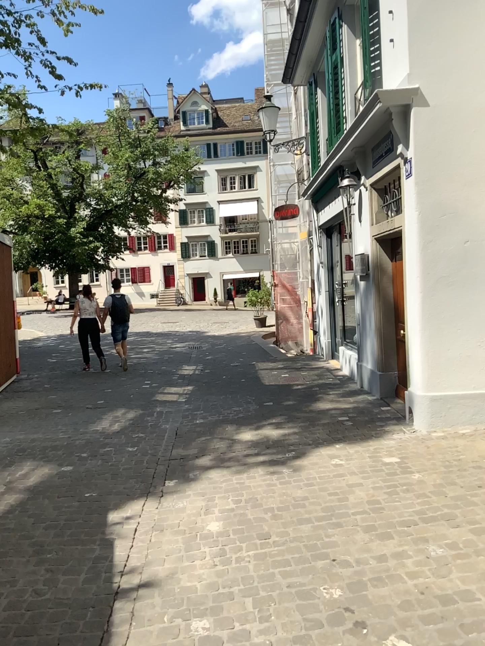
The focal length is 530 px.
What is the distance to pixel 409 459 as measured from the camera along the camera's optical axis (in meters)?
4.01

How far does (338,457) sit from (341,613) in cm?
199

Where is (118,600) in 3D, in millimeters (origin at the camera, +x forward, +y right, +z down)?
(2547, -597, 1338)

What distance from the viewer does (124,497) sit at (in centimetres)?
381

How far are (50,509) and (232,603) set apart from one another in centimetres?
173

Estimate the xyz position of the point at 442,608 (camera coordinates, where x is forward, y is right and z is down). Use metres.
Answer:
(2.23, 0.83, 1.20)

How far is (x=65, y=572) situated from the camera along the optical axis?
2811mm

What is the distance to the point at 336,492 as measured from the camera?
3520mm

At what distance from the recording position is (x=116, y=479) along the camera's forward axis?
4160 mm

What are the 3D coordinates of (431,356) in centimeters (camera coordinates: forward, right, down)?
(483, 171, 31)

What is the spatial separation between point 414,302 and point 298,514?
2.47 m

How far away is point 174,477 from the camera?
13.6 feet

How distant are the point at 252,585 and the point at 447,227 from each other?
3553 millimetres

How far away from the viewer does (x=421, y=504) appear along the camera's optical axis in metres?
3.19

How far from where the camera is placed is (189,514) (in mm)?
3422

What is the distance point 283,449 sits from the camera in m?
4.57
